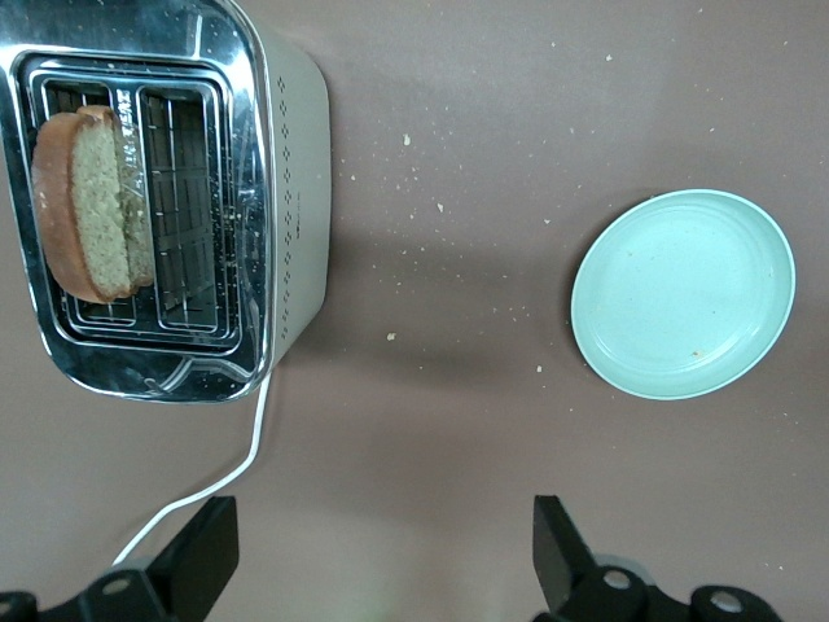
(1) Before I do anything, I need to know how wide the bread slice located at column 75, row 169 is. Report lengths in mm. Answer in a sentence.
Solution: To fit around the bread slice located at column 75, row 169, the fingers should spread 44 millimeters.
(2) Before I do anything, I need to know how wide the plate located at column 683, row 290 is. Report lengths in mm. Answer in a sentence.
Solution: To fit around the plate located at column 683, row 290, the fingers should spread 200 millimeters.
(3) Report the point-to-point distance between the bread slice located at column 75, row 169 and the toaster located at column 220, row 104. Report lengths in mm. Answer in a sentence.
Solution: distance from the bread slice located at column 75, row 169 to the toaster located at column 220, row 104 is roughly 78 millimeters
(4) Let me know the length of the bread slice located at column 75, row 169. Report lengths in mm. Answer in a sentence.
Solution: Based on the photo, the length of the bread slice located at column 75, row 169 is estimated at 95 millimeters.
